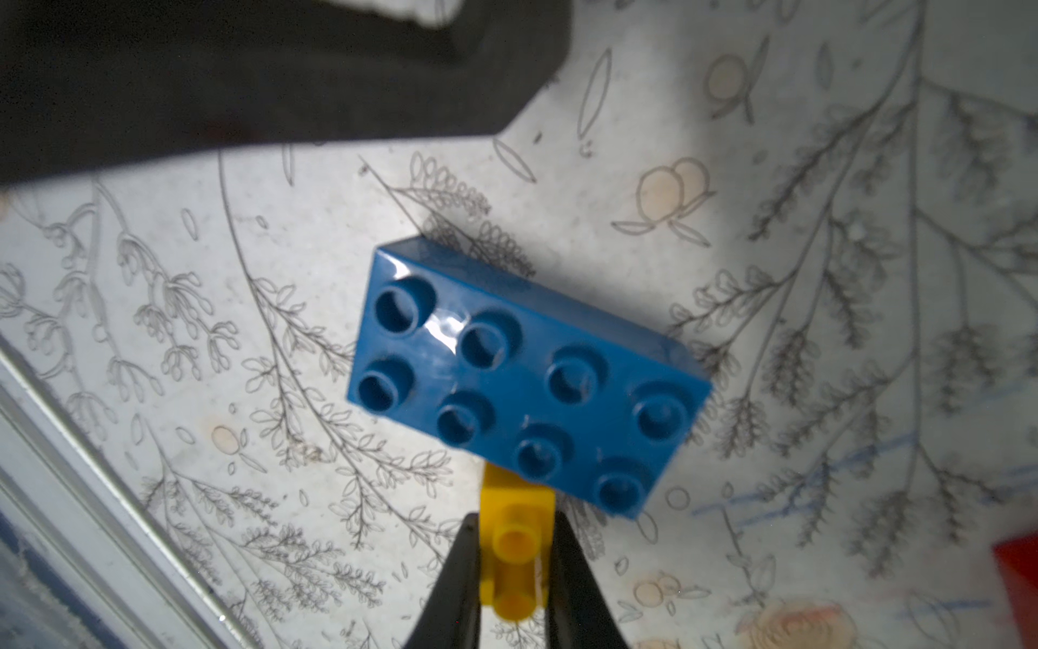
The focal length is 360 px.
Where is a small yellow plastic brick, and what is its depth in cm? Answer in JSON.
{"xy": [517, 505], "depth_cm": 7.6}
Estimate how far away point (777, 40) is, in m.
0.062
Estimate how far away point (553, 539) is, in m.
0.081
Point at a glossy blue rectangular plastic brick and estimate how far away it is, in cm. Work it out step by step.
Position in the image: (542, 384)
Edges: (364, 310), (680, 442)
Apparent size = √((680 − 364)² + (442 − 310)²) = 342 px
Actual size ≈ 6.0 cm
Depth = focal length × actual size / apparent size = 360 × 6.0 / 342 = 6.3 cm
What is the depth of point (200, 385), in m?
0.104
